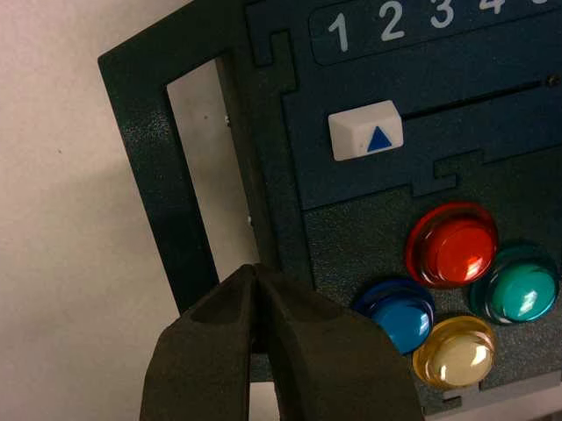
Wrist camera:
**Let's figure out how wide the white slider is.**
~1.4 centimeters

**What is the length of the white slider at its widest or tallest, whichever is longer?**
~2.0 centimeters

